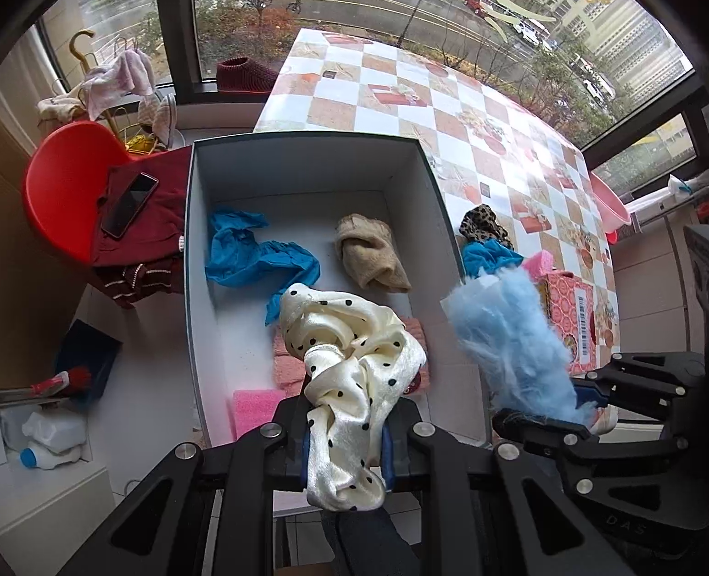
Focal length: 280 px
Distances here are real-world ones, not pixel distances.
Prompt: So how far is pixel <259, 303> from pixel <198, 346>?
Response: 4.0 in

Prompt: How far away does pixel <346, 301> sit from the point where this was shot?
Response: 4.1 in

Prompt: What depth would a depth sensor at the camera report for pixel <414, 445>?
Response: 2.9 in

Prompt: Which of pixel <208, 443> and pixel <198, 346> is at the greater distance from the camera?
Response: pixel <198, 346>

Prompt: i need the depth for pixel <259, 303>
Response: 10.2 in

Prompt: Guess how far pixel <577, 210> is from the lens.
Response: 18.4 in

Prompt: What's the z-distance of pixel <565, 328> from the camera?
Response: 6.6 in

